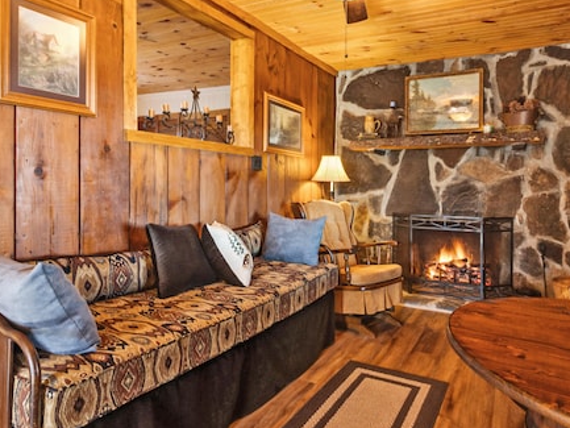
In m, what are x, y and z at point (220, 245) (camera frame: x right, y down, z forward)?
(-0.39, 0.19, 2.49)

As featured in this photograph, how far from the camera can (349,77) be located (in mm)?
4548

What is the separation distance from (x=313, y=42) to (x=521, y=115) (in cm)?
213

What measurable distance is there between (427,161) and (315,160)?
1.25 metres

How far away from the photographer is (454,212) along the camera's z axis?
155 inches

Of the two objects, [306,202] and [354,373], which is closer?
[354,373]

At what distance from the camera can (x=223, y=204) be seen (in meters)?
3.14

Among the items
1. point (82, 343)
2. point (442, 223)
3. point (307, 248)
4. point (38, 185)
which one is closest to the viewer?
point (82, 343)

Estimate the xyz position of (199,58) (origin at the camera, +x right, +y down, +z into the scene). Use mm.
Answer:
(-962, -1786, 4431)

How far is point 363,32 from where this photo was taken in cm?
335

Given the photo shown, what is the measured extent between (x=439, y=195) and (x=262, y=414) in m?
2.88

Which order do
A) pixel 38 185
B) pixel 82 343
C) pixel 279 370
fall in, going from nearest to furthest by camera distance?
pixel 82 343 → pixel 38 185 → pixel 279 370

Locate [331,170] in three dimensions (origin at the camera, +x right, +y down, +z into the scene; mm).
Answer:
(504, -470, 4067)

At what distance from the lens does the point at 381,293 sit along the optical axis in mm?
3173

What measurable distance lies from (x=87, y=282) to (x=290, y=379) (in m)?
1.28

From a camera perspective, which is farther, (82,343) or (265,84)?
(265,84)

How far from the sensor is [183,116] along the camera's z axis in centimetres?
335

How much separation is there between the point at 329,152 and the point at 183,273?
9.20 ft

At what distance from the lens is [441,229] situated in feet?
13.1

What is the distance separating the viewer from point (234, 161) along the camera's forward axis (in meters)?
3.24

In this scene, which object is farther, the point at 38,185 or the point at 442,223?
the point at 442,223

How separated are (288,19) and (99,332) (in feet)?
8.94

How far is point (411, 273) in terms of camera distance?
412 cm
